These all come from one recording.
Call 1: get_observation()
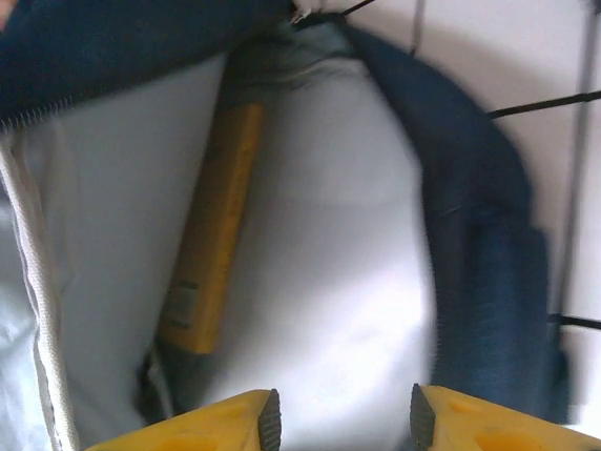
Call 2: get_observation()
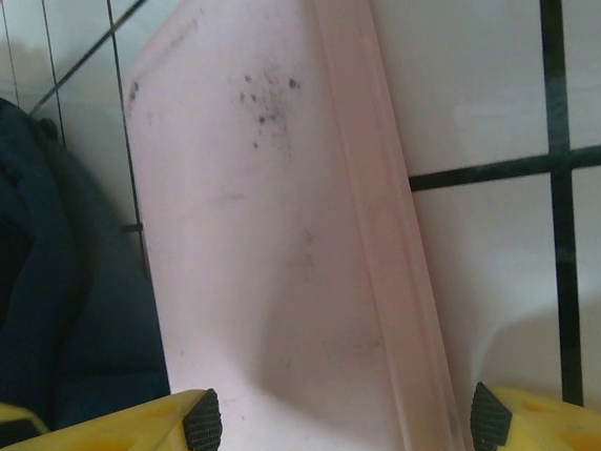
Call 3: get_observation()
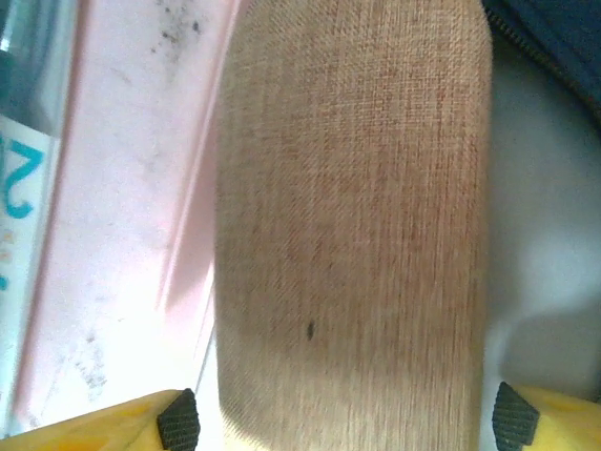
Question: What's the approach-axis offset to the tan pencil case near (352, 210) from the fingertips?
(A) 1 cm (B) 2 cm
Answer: A

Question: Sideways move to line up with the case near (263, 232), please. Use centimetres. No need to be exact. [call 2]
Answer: 2 cm left

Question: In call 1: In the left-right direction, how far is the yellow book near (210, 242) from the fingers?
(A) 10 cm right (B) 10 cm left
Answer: B

